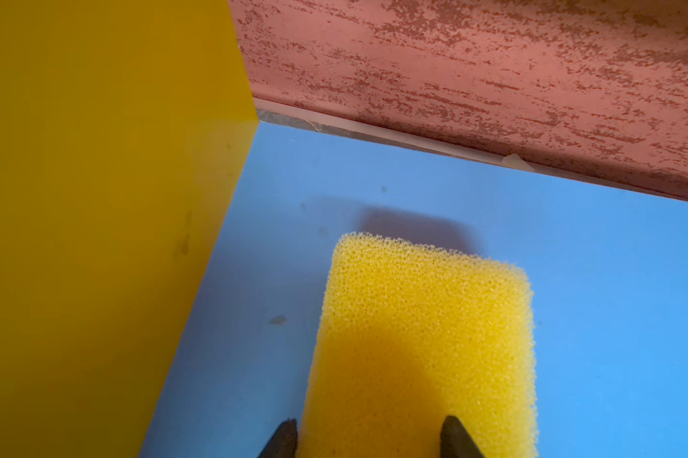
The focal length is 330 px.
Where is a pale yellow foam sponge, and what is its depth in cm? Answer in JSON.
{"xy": [423, 352], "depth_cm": 10.2}
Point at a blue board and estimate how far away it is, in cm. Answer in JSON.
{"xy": [686, 305], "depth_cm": 14.6}
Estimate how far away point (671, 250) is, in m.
0.156
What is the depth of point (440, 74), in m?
0.316
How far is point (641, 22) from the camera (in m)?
0.245
